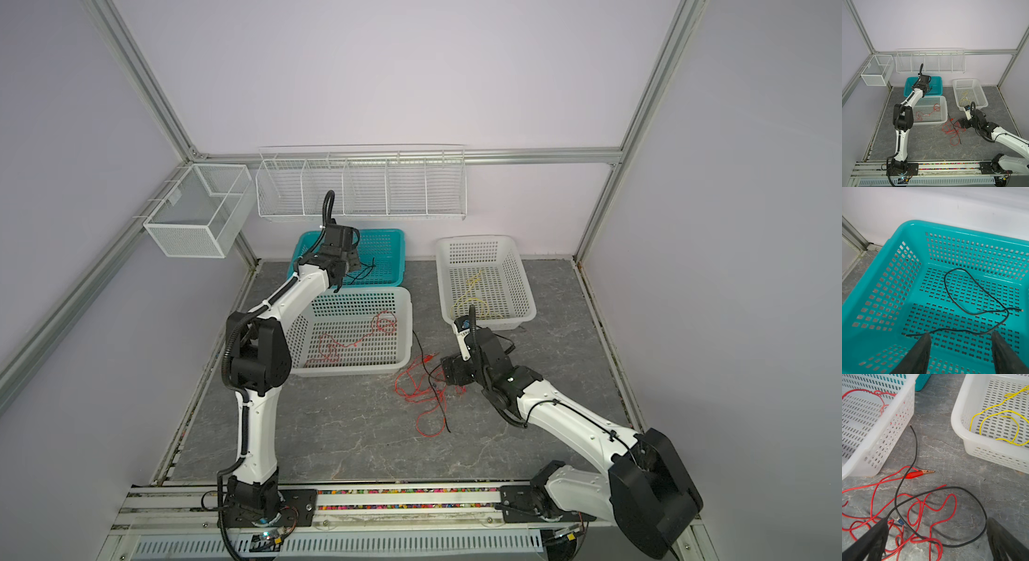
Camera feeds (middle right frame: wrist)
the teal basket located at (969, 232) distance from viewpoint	0.205 meters
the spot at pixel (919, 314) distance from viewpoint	0.267 meters
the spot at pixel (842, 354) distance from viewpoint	0.173 meters
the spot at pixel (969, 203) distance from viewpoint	0.169 meters
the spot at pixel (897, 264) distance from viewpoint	0.260 meters
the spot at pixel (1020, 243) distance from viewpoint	0.172 meters
